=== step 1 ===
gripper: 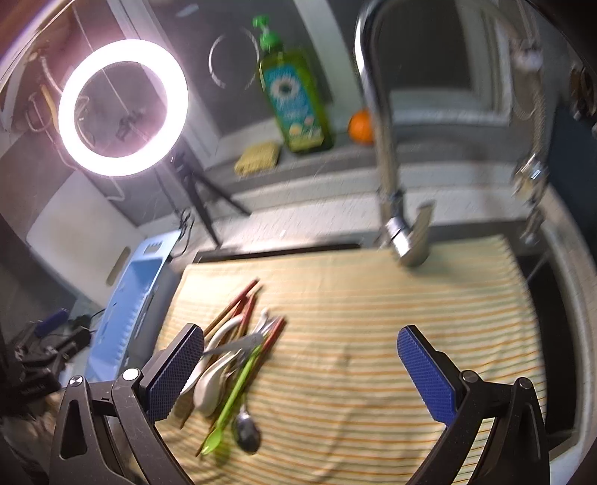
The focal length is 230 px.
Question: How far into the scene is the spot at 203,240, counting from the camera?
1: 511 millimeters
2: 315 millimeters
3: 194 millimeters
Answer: 1

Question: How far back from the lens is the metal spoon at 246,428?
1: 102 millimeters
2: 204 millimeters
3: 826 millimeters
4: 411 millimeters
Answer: 2

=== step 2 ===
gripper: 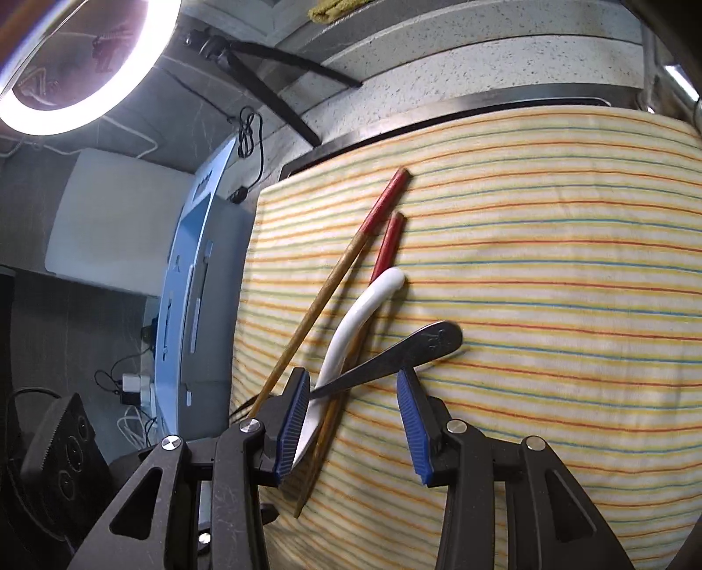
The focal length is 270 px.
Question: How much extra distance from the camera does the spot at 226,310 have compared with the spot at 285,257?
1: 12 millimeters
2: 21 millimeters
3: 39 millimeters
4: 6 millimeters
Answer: 3

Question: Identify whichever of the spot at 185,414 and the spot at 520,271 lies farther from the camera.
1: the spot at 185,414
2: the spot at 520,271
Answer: 1

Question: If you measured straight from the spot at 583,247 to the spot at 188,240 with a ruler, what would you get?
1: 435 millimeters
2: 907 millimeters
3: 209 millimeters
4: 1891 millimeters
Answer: 1

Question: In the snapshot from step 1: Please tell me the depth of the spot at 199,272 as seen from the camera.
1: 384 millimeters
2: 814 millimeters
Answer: 1

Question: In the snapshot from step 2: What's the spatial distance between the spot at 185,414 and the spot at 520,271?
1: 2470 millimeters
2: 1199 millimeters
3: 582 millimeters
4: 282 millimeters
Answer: 4

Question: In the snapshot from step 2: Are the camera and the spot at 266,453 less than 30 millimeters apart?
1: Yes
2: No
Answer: 2

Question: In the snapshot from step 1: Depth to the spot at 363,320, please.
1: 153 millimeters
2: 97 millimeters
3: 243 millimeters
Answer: 3

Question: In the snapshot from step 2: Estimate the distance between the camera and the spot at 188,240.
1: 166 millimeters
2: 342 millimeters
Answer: 2

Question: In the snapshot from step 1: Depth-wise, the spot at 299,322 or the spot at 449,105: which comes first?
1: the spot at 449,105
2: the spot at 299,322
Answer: 2

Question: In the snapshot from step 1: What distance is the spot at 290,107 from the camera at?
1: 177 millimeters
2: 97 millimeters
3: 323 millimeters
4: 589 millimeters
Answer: 3

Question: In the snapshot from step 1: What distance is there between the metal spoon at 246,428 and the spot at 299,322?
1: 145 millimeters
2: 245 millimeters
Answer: 1

